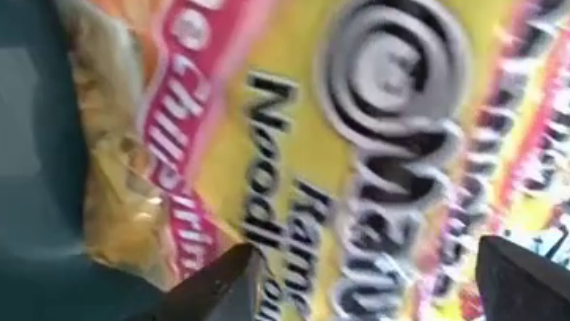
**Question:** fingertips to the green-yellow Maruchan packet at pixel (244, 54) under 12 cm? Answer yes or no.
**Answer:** Yes.

